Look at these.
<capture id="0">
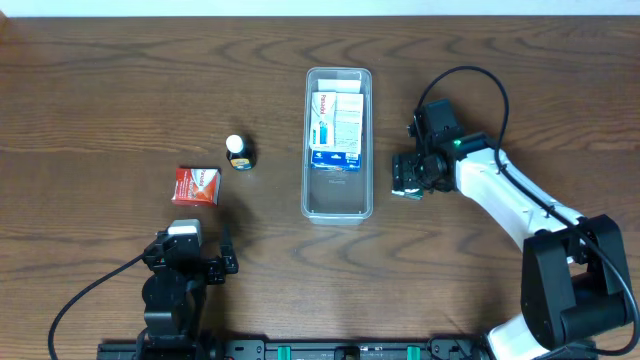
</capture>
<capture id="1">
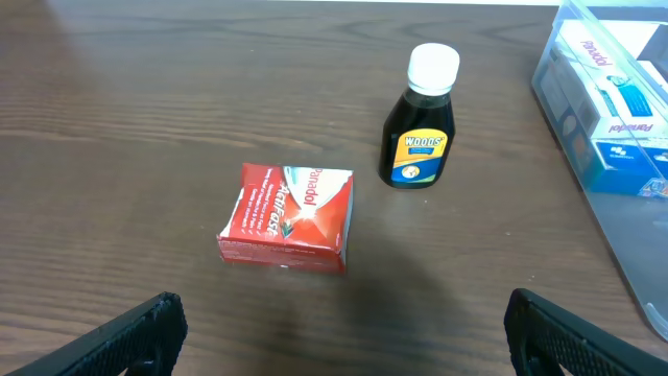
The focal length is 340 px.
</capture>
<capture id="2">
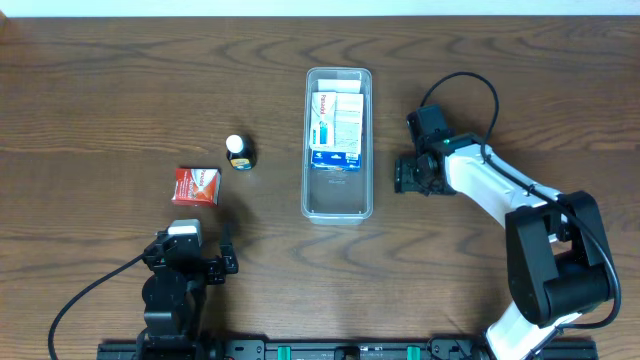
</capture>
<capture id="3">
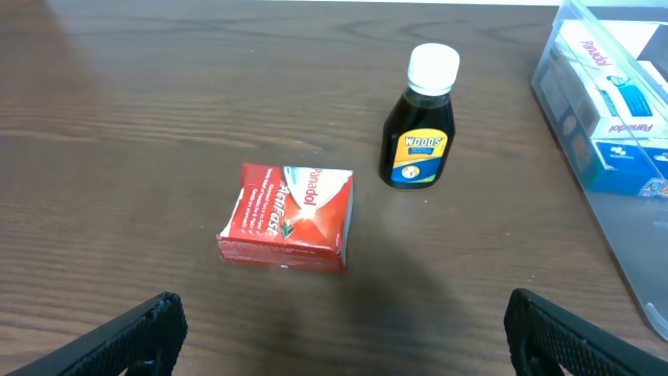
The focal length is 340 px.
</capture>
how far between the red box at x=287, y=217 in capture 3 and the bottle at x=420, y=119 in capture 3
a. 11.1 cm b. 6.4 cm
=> a.
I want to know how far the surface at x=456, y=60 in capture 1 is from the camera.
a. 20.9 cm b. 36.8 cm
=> a.
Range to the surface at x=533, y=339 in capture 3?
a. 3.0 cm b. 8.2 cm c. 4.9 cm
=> b.
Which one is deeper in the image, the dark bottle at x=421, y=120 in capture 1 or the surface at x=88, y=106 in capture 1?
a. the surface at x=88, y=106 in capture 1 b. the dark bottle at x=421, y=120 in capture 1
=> a.
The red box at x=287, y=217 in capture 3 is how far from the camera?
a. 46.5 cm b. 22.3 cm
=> b.
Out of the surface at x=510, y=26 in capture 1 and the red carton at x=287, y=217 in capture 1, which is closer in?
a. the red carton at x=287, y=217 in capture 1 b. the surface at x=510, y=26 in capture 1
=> a.
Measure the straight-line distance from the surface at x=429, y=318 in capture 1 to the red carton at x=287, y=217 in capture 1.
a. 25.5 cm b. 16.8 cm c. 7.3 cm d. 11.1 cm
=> d.
